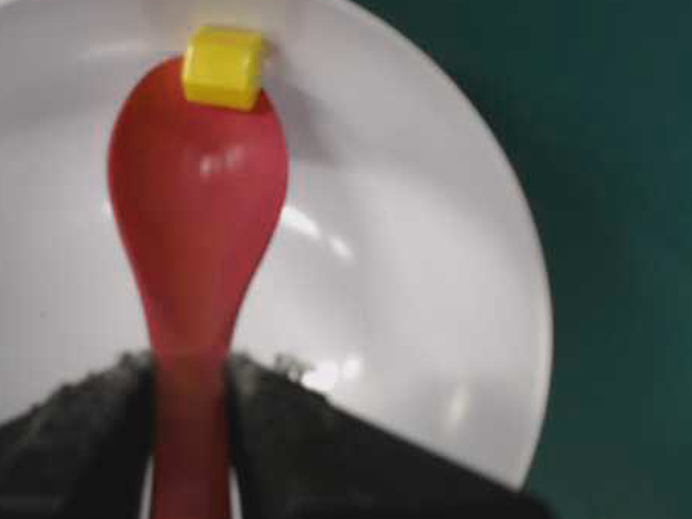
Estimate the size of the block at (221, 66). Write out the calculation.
Actual size ~ 1.5 cm
Opposite edges: (218, 104), (226, 28)
Size in pixels = sqrt((226 - 218)**2 + (104 - 28)**2) = 76 px
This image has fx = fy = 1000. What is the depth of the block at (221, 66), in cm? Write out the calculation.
Depth = focal length * actual size / size in pixels = 1000 * 1.5 / 76 = 19.7 cm
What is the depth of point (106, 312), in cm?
25.8
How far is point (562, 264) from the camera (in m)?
0.265
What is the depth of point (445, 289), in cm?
22.2
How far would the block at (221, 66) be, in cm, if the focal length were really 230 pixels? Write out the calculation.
Depth = focal length * actual size / size in pixels = 230 * 1.5 / 76 = 4.5 cm
